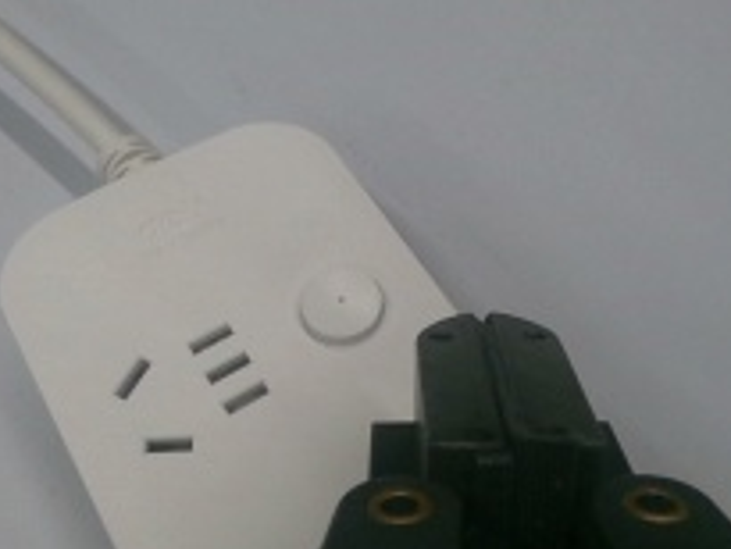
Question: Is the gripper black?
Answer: Yes, the gripper is black.

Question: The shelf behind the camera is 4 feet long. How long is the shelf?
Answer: 4 feet.

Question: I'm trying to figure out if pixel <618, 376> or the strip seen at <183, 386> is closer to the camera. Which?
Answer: The strip seen at <183, 386>.

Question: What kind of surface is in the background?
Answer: A plain, pale grey surface.

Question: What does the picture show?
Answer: A black gripper is over a pale surface next to a white power strip with slots, a round button and a cord.

